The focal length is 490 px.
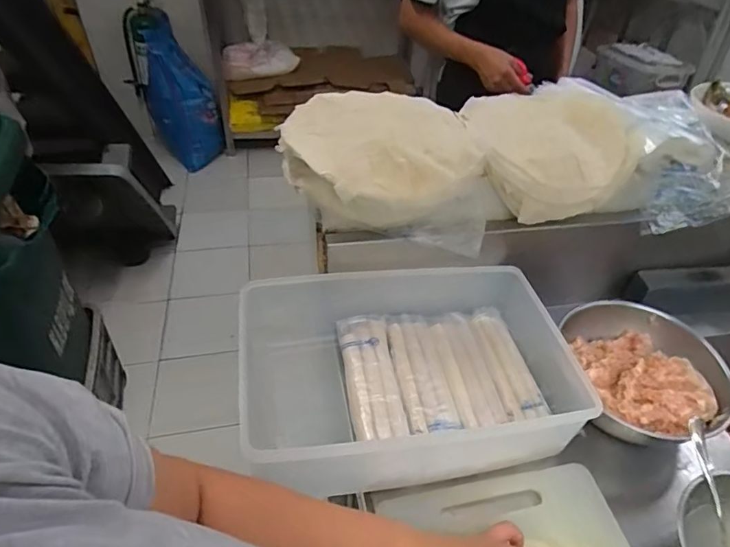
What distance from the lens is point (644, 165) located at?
2.118 feet

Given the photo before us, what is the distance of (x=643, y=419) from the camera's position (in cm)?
58.1

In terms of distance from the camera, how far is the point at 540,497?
0.548m

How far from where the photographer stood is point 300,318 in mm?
689

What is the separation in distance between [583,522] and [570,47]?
1.341 metres

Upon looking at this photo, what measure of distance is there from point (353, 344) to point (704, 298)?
0.587 m

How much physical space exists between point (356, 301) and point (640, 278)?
18.59 inches

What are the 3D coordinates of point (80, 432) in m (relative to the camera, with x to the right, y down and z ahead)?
(-0.139, 0.078, 0.253)

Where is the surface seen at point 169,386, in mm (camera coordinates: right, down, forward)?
(-714, 416, 1882)

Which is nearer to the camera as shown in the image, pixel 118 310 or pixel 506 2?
pixel 506 2

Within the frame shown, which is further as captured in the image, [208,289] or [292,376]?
[208,289]

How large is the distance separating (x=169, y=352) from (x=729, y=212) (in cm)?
178.5

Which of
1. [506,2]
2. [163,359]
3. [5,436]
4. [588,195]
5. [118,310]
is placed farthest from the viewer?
[118,310]

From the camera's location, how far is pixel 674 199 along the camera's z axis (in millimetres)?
674

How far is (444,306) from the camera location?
0.719 meters

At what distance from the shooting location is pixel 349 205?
0.597m

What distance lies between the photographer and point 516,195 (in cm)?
63.5

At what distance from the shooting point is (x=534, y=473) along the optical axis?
1.864ft

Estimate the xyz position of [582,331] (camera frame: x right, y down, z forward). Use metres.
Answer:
(0.329, 0.088, 0.721)

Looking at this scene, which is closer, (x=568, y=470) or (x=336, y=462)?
(x=336, y=462)

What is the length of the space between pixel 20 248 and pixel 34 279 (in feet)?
0.211

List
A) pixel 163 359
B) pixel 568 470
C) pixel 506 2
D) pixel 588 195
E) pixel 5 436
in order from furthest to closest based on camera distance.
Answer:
pixel 163 359, pixel 506 2, pixel 588 195, pixel 568 470, pixel 5 436

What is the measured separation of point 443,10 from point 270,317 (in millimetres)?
1110
